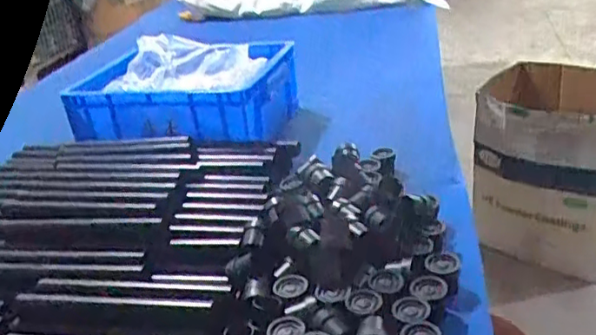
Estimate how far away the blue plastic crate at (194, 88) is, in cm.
103.1
